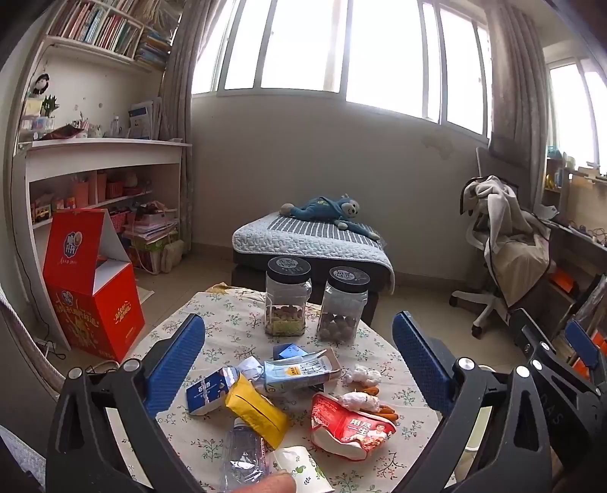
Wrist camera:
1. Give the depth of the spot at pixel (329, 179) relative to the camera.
It's roughly 127.8 centimetres from the lens.
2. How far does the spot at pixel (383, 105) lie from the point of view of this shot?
About 113.6 centimetres from the camera.
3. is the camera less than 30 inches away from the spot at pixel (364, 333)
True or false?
True
